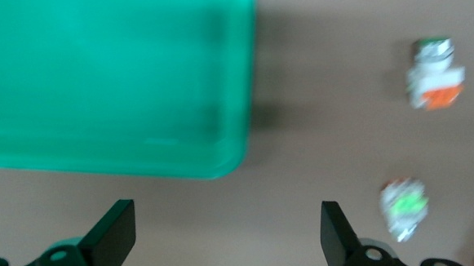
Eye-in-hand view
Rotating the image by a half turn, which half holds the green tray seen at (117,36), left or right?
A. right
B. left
A
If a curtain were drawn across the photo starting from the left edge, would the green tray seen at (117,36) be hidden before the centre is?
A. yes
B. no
A
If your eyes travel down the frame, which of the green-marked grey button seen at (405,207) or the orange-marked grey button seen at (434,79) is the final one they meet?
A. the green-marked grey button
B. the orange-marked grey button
A
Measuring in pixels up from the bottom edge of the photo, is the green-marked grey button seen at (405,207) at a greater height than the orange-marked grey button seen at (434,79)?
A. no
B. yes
A
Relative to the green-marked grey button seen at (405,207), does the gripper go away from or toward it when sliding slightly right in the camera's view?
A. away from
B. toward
B
